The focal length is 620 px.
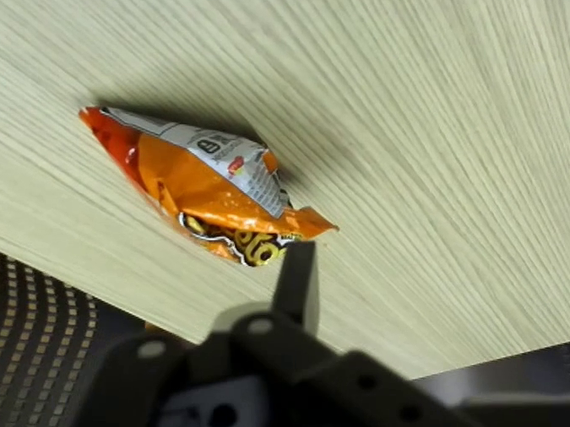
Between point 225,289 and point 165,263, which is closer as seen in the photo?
point 165,263

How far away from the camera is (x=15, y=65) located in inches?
12.08

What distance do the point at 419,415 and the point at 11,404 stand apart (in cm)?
65.3

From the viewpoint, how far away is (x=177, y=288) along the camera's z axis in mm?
488

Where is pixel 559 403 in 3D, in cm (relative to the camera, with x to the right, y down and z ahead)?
(4.1, 2.9, 9.0)

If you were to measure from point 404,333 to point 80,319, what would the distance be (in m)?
0.352

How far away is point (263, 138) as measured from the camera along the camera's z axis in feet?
1.133

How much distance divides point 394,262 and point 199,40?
23.6 centimetres

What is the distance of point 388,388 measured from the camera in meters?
0.088

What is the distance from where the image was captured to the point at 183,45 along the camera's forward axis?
0.961 feet

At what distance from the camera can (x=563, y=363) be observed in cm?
72.0

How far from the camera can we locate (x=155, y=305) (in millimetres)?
512

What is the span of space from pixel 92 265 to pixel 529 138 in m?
0.311

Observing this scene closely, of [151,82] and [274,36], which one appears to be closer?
[274,36]

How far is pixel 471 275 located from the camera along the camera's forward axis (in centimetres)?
47.3

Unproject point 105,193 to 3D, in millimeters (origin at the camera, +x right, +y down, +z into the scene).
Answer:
(-106, -12, 390)

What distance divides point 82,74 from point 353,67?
0.130 meters

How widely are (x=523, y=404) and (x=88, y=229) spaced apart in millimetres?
371

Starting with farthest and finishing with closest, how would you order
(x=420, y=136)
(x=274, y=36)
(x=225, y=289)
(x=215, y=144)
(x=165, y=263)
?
1. (x=225, y=289)
2. (x=165, y=263)
3. (x=420, y=136)
4. (x=215, y=144)
5. (x=274, y=36)

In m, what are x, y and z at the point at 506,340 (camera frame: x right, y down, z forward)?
(0.214, 0.123, 0.578)

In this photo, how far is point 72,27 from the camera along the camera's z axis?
28.6 centimetres

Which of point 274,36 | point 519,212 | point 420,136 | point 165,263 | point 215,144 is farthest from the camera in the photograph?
point 165,263
